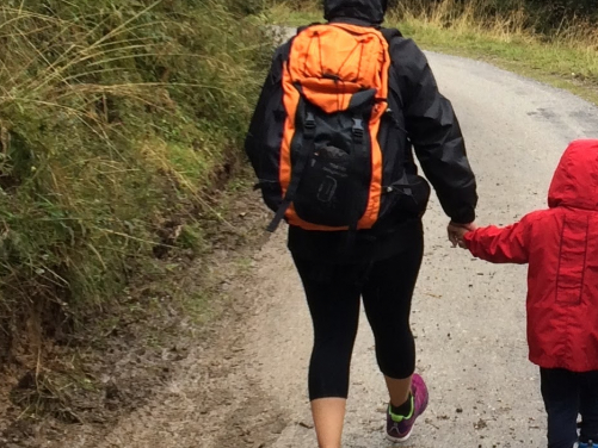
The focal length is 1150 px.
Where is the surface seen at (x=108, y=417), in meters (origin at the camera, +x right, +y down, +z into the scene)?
(-0.84, 0.85, 5.09)

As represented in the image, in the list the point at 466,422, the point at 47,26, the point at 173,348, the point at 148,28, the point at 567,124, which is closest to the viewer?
the point at 466,422

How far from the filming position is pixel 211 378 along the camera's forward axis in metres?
5.58

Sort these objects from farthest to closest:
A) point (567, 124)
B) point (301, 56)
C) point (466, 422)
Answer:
1. point (567, 124)
2. point (466, 422)
3. point (301, 56)

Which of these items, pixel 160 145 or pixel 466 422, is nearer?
pixel 466 422

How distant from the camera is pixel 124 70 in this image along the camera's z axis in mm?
8105

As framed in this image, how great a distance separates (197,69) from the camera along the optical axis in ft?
30.6

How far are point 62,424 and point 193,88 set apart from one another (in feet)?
15.1

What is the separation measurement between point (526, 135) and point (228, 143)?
11.0 feet

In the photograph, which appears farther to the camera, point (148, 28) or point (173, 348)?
point (148, 28)

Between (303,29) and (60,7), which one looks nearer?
(303,29)

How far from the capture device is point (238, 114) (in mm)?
9488

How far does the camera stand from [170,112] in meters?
8.48

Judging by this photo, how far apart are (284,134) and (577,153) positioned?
3.43ft

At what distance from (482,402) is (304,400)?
798 mm

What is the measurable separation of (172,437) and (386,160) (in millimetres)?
1757

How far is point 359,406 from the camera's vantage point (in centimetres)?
519

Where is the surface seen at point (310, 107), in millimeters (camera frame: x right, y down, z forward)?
(39, -387, 3816)

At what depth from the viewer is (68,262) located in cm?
581

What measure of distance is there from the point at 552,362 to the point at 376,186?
0.88 m

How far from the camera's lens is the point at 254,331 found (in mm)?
6176

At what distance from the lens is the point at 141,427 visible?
5.02 m

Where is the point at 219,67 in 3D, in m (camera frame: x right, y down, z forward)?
(-0.67, -1.31, 9.57)
